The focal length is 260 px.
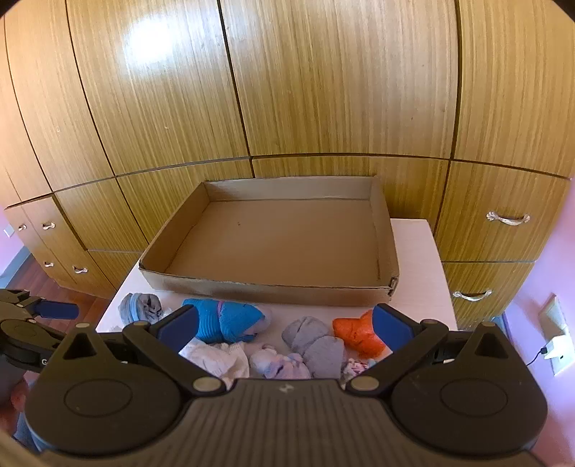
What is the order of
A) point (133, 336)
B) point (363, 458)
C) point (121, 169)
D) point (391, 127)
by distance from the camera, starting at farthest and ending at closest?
point (121, 169)
point (391, 127)
point (133, 336)
point (363, 458)

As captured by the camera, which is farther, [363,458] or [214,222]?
[214,222]

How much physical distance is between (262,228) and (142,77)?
316 millimetres

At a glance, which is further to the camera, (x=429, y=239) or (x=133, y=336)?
(x=429, y=239)

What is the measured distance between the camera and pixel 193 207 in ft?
1.25

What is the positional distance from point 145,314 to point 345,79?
34.8cm

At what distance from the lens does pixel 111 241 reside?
22.78 inches

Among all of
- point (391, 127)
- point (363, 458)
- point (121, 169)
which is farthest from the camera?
point (121, 169)

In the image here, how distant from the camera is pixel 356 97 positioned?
0.927ft

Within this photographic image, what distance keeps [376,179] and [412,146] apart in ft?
0.23

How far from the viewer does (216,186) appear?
40.7 cm

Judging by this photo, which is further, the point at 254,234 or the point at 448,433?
the point at 254,234

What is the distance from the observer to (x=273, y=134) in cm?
34.0

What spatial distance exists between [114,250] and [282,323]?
0.58 metres

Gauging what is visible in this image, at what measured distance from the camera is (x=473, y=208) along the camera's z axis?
36.0 cm

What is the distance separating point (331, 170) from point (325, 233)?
0.10 metres

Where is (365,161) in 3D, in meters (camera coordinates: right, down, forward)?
(0.111, -0.125, 0.347)

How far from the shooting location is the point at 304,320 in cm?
22.2

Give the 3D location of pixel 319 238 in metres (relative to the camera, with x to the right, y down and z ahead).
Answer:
(0.041, -0.014, 0.338)

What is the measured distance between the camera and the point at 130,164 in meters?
0.43

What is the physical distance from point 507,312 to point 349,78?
69.4 centimetres

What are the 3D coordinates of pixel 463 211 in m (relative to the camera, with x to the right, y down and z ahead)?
(0.297, -0.065, 0.369)

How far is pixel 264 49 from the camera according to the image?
256 millimetres
